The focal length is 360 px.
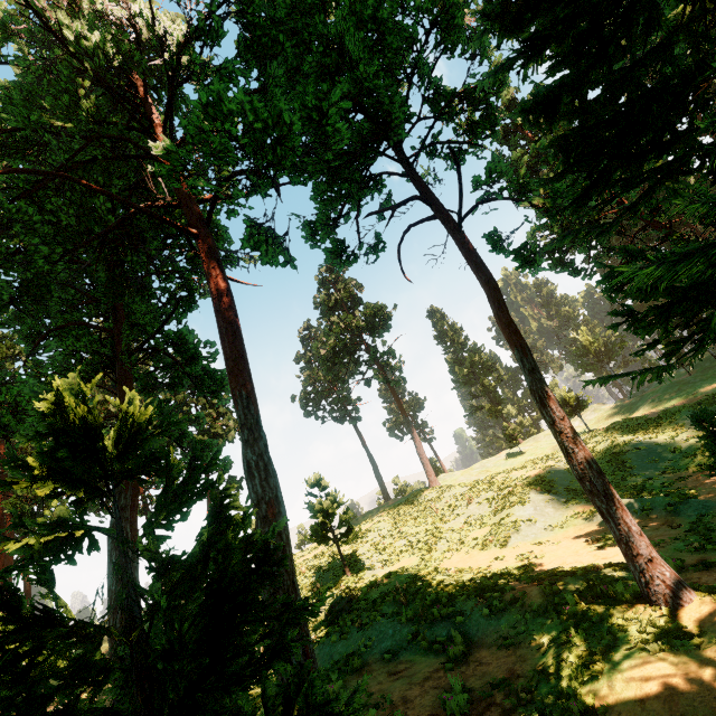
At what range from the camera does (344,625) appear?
13805 mm

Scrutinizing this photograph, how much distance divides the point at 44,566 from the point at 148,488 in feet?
123

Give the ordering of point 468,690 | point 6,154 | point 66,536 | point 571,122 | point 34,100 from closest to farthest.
point 66,536 < point 571,122 < point 468,690 < point 34,100 < point 6,154

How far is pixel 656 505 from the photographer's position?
50.0 ft

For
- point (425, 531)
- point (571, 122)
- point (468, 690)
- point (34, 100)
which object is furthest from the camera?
point (425, 531)

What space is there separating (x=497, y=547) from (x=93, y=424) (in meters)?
19.9

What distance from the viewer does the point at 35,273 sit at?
9812 millimetres

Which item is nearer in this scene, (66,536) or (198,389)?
(66,536)

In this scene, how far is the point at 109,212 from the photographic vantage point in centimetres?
1224

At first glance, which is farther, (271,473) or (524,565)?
(524,565)

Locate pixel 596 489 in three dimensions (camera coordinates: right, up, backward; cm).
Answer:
(561, -309, -841)

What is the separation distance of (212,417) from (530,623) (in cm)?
3343

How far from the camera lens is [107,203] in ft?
37.4

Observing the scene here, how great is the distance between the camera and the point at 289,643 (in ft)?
6.90

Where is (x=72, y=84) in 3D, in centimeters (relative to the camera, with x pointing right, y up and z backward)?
(-862, 825, -1080)

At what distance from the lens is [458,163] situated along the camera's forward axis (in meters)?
8.70

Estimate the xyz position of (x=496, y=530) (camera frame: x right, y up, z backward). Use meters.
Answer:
(7.58, -9.48, -19.64)

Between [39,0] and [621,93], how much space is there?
14385mm

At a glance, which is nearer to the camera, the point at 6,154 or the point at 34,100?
the point at 34,100

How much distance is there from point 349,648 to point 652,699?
9702mm

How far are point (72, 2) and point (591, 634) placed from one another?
25588mm

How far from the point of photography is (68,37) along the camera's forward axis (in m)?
9.39

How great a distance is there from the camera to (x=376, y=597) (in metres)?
14.3
